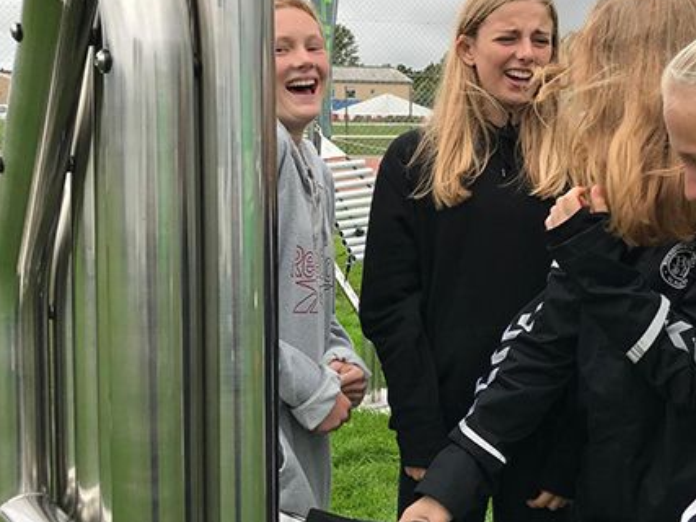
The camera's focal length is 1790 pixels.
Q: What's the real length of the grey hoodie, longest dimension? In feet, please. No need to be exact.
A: 2 ft
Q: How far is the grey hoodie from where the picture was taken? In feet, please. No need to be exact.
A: 9 ft
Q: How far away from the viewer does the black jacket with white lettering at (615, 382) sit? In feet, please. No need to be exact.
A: 8 ft
